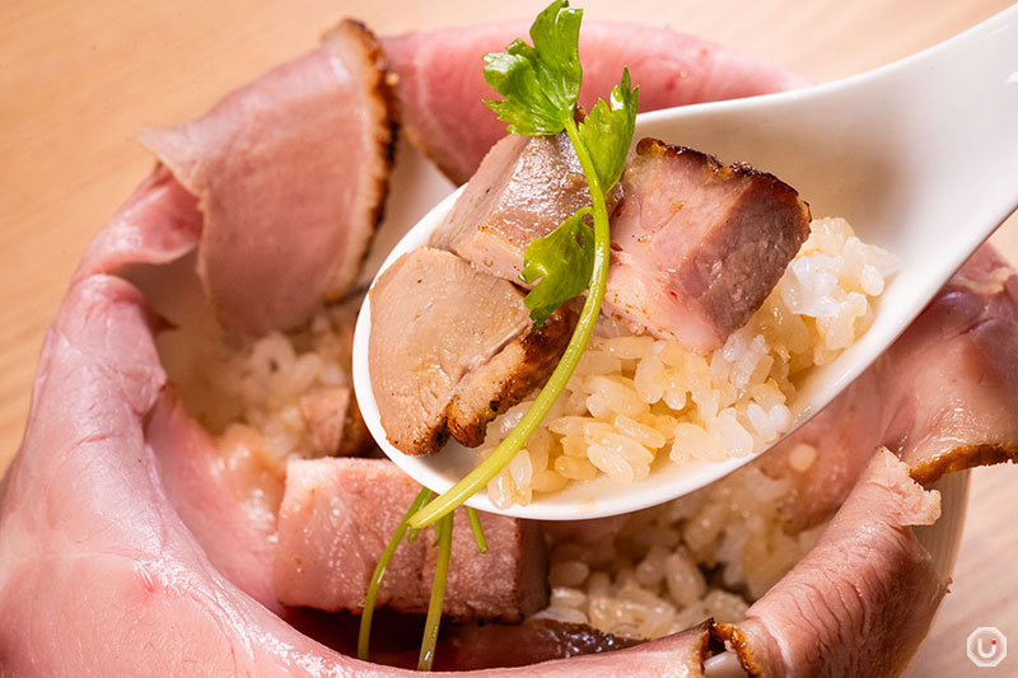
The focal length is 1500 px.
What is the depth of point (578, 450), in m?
0.185
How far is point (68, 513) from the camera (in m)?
0.209
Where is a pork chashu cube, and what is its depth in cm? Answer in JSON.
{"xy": [360, 532], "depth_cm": 22.1}
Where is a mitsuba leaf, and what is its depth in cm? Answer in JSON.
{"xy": [611, 131], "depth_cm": 18.1}
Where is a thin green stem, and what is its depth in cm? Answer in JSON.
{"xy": [555, 378], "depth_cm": 17.6}
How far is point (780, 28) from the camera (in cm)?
26.8
